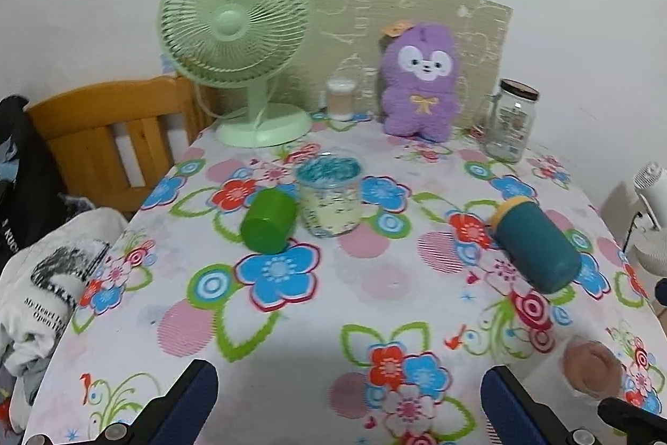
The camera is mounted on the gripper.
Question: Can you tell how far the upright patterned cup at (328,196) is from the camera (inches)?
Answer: approx. 12.1 in

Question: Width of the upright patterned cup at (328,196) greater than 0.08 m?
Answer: nope

